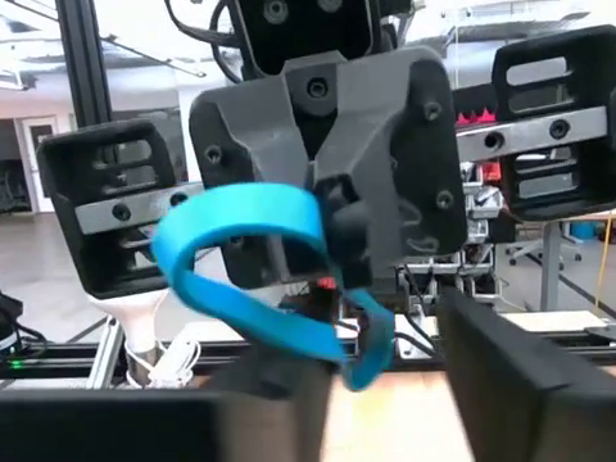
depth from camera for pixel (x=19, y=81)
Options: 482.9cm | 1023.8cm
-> 482.9cm
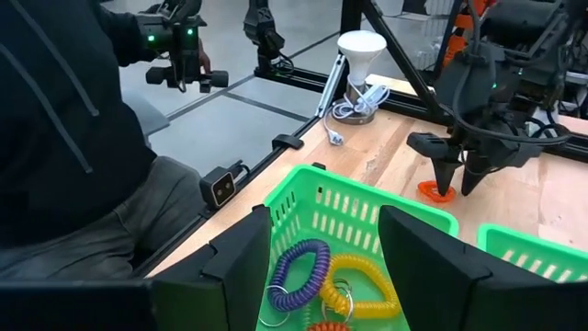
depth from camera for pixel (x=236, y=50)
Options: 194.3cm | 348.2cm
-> 348.2cm
